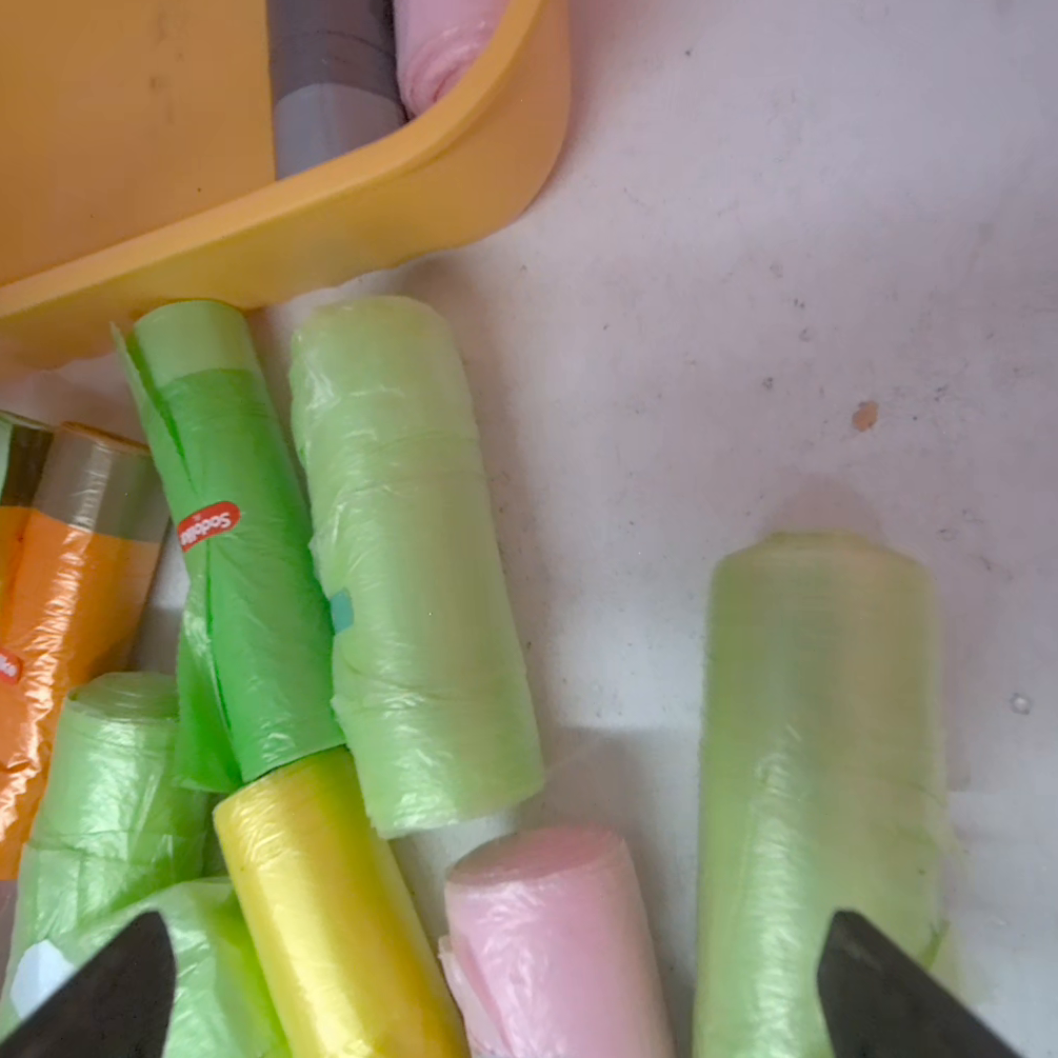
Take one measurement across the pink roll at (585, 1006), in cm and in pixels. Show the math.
True size ≈ 4.8 cm
Endpoints: (468, 1032), (661, 990)
Size in pixels = sqrt((661 - 468)^2 + (1032 - 990)^2) = 198 px
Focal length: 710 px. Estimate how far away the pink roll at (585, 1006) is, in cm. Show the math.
Distance from the camera = focal length * true size / size in pixels = 710 * 4.8 / 198 = 17.2 cm
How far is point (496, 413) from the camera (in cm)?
23.2
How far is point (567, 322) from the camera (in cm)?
22.6
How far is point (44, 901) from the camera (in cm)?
21.7
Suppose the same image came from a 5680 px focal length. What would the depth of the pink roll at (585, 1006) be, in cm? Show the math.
Distance from the camera = focal length * true size / size in pixels = 5680 * 4.8 / 198 = 137.7 cm
